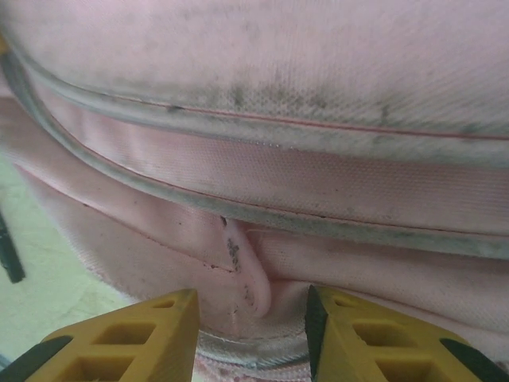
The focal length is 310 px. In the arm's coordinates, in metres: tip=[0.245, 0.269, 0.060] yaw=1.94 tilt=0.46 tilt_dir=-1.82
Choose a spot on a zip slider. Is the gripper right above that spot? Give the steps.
Zip slider: pixel (253, 282)
Where the gripper would land: (262, 291)
Error right in the image ~ -0.004 m
Error up in the image ~ 0.001 m
Image right, in the arm's axes = (cos(yaw), sin(yaw)) = (cos(1.94), sin(1.94)) = (-0.361, 0.933)
Image up, in the arm's axes = (-sin(yaw), cos(yaw)) = (-0.933, -0.361)
Move = error right * image right + error up * image up = -0.004 * (-0.361, 0.933) + 0.001 * (-0.933, -0.361) = (0.001, -0.004) m
Target = tip + move = (0.245, 0.269) + (0.001, -0.004) = (0.246, 0.265) m
Length of the move = sqrt(0.001**2 + (-0.004)**2) = 0.004 m
Lined up (within 0.02 m)? 0.004 < 0.02, so yes
